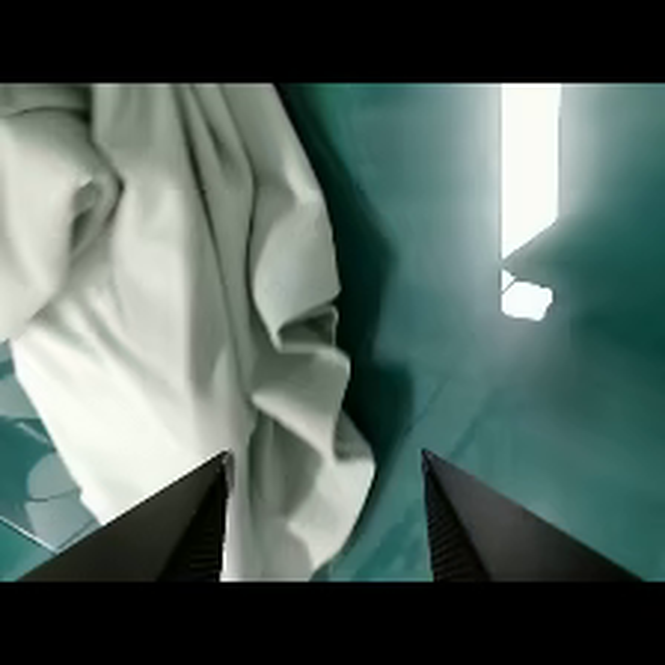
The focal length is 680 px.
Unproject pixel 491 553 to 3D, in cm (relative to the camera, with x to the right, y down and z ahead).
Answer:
(3.7, 3.3, 12.3)

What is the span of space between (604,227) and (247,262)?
10.2 centimetres

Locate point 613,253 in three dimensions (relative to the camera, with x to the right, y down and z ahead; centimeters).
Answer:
(8.4, -3.0, 17.8)

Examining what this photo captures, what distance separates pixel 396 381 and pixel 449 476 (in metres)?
0.09

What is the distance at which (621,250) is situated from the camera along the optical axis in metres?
0.18

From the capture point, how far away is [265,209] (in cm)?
21.0

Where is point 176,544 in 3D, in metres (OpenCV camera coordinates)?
(-0.019, 0.030, 0.115)

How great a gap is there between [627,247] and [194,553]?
0.13 m

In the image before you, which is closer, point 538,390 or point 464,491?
point 464,491

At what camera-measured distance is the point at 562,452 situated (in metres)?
0.21

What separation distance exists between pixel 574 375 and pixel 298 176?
0.10 m

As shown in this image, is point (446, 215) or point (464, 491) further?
point (446, 215)

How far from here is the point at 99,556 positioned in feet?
0.36

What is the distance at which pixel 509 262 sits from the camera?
19.6cm

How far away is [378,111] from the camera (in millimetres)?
200

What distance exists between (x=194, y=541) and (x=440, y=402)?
0.13m

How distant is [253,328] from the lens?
0.733ft

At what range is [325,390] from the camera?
0.738 feet

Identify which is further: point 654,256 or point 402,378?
point 402,378

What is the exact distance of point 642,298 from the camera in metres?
0.18

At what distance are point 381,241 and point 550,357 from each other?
0.206ft
